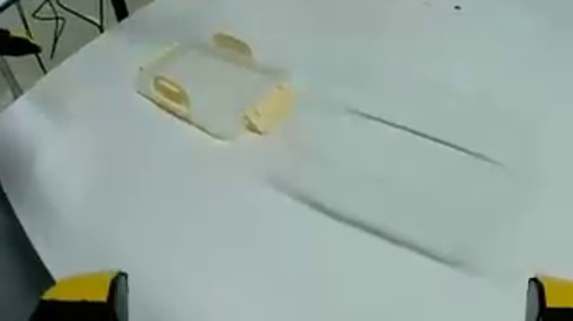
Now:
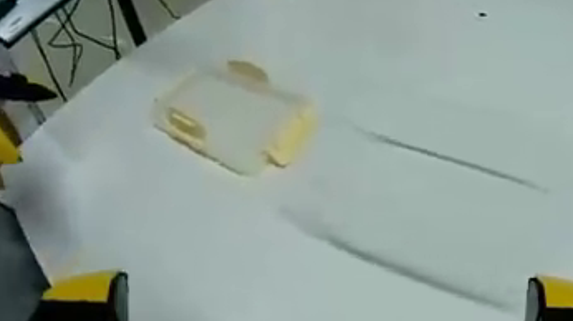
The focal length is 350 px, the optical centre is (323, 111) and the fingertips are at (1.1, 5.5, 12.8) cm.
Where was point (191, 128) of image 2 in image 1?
[176, 94]
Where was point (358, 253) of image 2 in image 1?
[332, 215]
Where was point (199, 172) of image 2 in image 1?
[180, 137]
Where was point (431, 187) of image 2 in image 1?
[403, 159]
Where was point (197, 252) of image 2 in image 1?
[178, 212]
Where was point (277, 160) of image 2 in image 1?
[257, 127]
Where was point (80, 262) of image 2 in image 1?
[64, 229]
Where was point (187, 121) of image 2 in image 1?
[173, 88]
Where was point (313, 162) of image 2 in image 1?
[292, 131]
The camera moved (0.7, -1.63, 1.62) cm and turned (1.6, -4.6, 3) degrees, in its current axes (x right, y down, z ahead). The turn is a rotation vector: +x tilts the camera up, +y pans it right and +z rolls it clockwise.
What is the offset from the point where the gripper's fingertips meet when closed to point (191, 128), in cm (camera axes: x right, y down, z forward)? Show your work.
Same point in image 1: (176, 94)
Lens distortion: too large to triangulate
Depth by eye: about 31.3 cm
Right of the camera: about -12.5 cm
Down from the camera: about 1.5 cm
Offset = (right, down, depth) - fingertips = (-12.5, 1.5, 31.3) - (1.1, 5.5, 12.8) = (-13.6, -4.0, 18.5) cm
Between the fingers? no
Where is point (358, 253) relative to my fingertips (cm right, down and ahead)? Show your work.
Same point in image 1: (332, 215)
Lens distortion: too large to triangulate
Depth by eye: about 22.9 cm
Right of the camera: about 2.4 cm
Down from the camera: about 9.9 cm
Offset = (right, down, depth) - fingertips = (2.4, 9.9, 22.9) - (1.1, 5.5, 12.8) = (1.3, 4.4, 10.1) cm
Between the fingers? no
